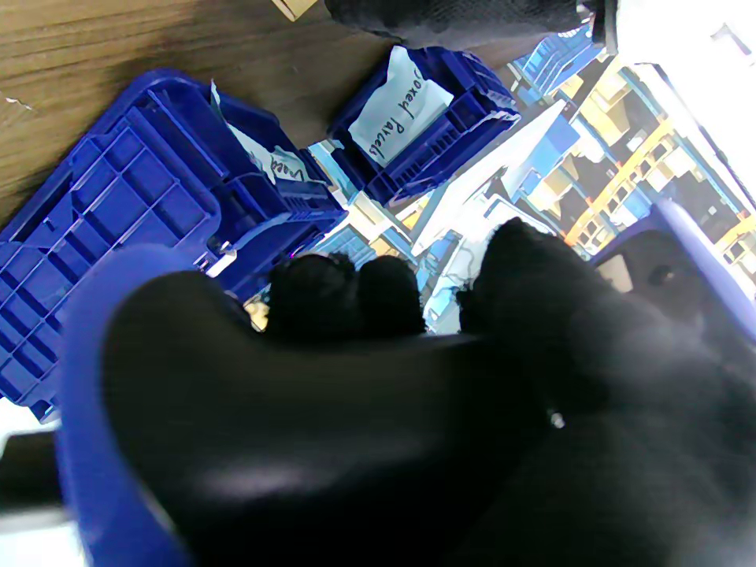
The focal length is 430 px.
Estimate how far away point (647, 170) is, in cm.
106.6
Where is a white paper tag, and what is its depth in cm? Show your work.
Position in the image: (409, 101)
Edge pixels: (355, 142), (422, 75)
Apparent size = sqrt((422 - 355)^2 + (142 - 75)^2) = 95 px
True size ≈ 12.3 cm
Distance from the camera = focal length * true size / apparent size = 430 * 12.3 / 95 = 55.7 cm
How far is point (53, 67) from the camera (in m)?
0.261
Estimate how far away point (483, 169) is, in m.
0.925
